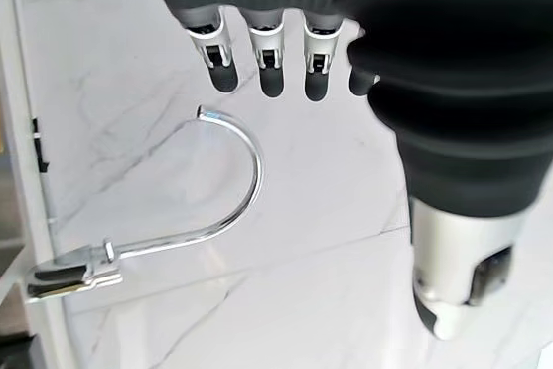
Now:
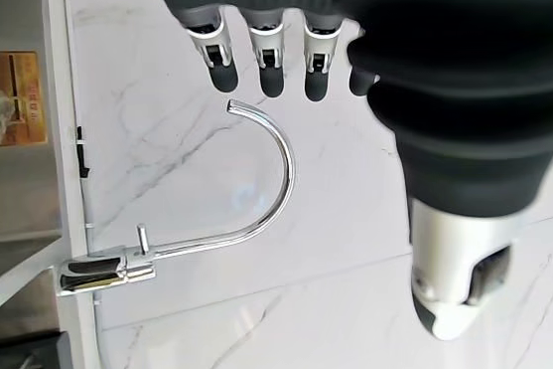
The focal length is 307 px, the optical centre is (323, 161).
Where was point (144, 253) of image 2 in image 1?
[110, 261]
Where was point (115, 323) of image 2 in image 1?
[83, 308]
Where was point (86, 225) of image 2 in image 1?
[49, 220]
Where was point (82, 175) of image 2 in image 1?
[42, 170]
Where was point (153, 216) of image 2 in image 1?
[118, 209]
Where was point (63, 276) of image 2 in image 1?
[29, 286]
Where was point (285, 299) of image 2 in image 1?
[249, 282]
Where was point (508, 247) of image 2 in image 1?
on the gripper
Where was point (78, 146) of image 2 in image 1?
[35, 140]
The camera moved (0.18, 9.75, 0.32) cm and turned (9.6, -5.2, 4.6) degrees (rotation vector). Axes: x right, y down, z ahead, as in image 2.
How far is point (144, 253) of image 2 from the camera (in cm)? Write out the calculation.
Same point in image 1: (110, 261)
Lens distortion: small
Without the rotation = (110, 261) rotated by (-9.6, 5.2, -4.6) degrees = (146, 330)
Shift in y = 330 − 253 = 77 px
Pixels from centre = 330 − 161 = 169 px
Depth = (focal length × move down − pixels from centre × move ahead) / shift = (307 × 9.75 − 169 × 0.32) / 77 = (2993.25 − 54.08) / 77 = 2939.17 / 77 = 38.2 cm
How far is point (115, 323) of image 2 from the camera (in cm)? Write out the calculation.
Same point in image 1: (83, 308)
Lens distortion: small
Without the rotation = (83, 308) rotated by (-9.6, 5.2, -4.6) degrees = (118, 384)
Shift in y = 384 − 323 = 61 px
Pixels from centre = 384 − 161 = 223 px
Depth = (focal length × move down − pixels from centre × move ahead) / shift = (307 × 9.75 − 223 × 0.32) / 61 = (2993.25 − 71.36) / 61 = 2921.89 / 61 = 47.9 cm
